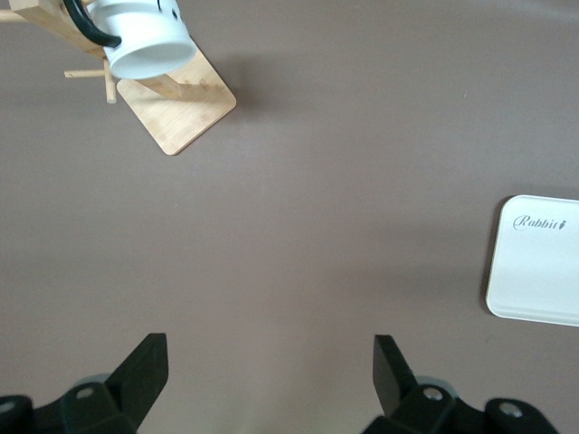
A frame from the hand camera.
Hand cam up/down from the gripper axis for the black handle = Up.
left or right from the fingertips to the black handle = Left.
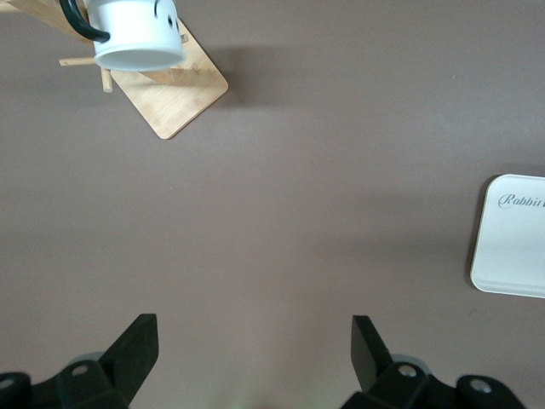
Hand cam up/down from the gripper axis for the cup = Up.
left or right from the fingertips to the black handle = Left.
